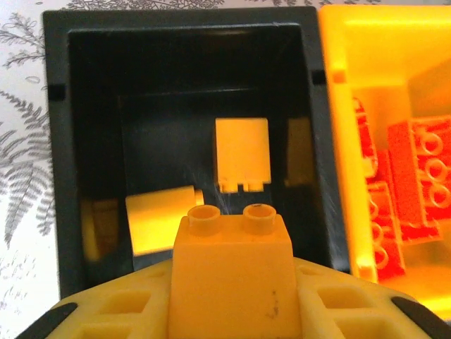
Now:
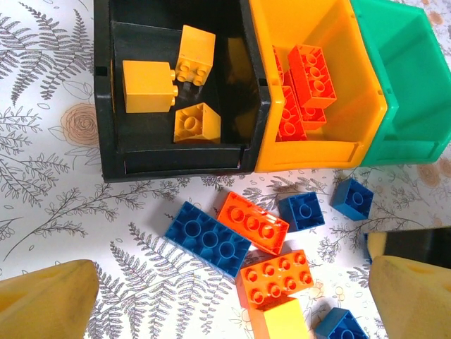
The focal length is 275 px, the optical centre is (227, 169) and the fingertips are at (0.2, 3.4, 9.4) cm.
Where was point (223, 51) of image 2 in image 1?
[280, 138]
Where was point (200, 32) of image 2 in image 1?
[244, 125]
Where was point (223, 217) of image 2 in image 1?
out of view
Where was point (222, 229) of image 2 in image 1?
out of view
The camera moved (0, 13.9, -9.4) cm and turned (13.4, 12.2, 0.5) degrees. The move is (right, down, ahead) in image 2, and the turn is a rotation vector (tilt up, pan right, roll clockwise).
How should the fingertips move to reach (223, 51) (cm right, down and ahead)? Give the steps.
Match in image 1: (280, 138)
Lens distortion: small
Corrected for the turn = (280, 138) rotated by (-13.4, -12.2, -0.5) degrees = (221, 203)
Parallax in y = 203 − 51 = 152 px
Pixels from centre = 203 − 169 = 34 px
Depth = (focal length × move down − pixels from centre × move ahead) ÷ parallax = (275 × 13.9 − 34 × (-9.4)) ÷ 152 = (3822.5 − (-319.6)) ÷ 152 = 4142.1 ÷ 152 = 27.3 cm
Right of the camera ≈ -0.5 cm
Down from the camera ≈ -11.8 cm
From the fingertips = (right, down, depth) − fingertips = (-0.5, -11.8, 27.3) − (0.2, 3.4, 9.4) = (-0.7, -15.2, 17.9) cm
Would the fingertips close on that exact spot? no
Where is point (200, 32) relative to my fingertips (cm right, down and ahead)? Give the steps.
Match in image 1: (244, 125)
Lens distortion: small
Corrected for the turn = (244, 125) rotated by (-13.4, -12.2, -0.5) degrees = (185, 190)
Parallax in y = 190 − 32 = 158 px
Pixels from centre = 190 − 169 = 21 px
Depth = (focal length × move down − pixels from centre × move ahead) ÷ parallax = (275 × 13.9 − 21 × (-9.4)) ÷ 158 = (3822.5 − (-197.4)) ÷ 158 = 4019.9 ÷ 158 = 25.4 cm
Right of the camera = (x − centre x) × depth ÷ focal length = (200 − 227) × 25.4 ÷ 275 = -2.5 cm
Down from the camera = (y − centre y) × depth ÷ focal length = (32 − 169) × 25.4 ÷ 275 = -12.7 cm
From the fingertips = (right, down, depth) − fingertips = (-2.5, -12.7, 25.4) − (0.2, 3.4, 9.4) = (-2.7, -16.1, 16.0) cm
Would the fingertips close on that exact spot? no
